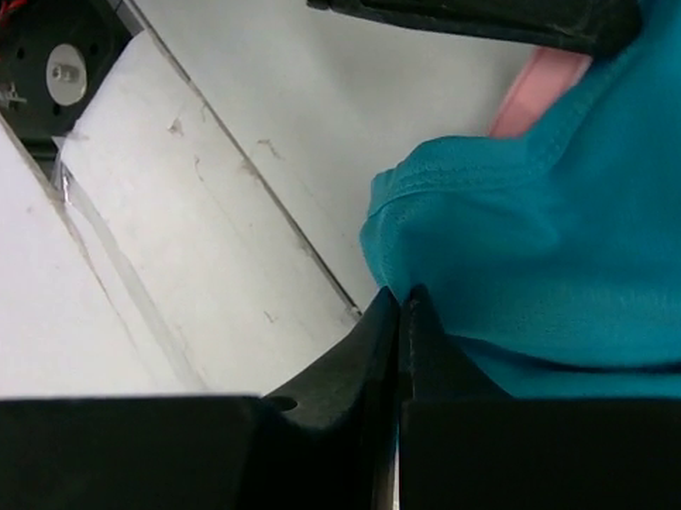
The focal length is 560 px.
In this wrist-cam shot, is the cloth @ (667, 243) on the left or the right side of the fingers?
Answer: Right.
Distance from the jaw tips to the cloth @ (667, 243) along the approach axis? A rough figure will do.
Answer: 7 mm.
